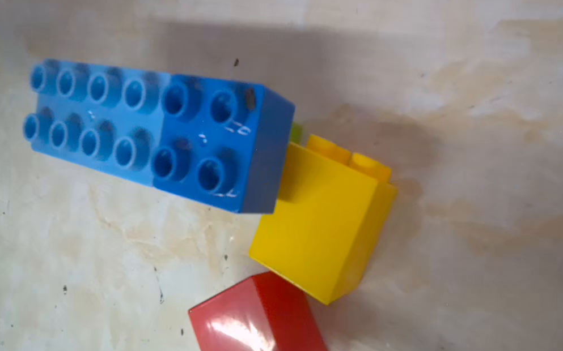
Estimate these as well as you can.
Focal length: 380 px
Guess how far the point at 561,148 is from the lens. Somewhere near 116 millimeters.
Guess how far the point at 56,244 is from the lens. Somewhere near 227 millimeters.
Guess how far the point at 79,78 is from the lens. Somewhere near 132 millimeters.
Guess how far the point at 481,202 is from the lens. Somewhere near 125 millimeters.
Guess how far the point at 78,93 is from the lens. Somewhere near 132 millimeters.
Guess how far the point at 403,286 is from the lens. Somewhere near 133 millimeters.
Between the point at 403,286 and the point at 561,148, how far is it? Best guess: 63 millimeters.
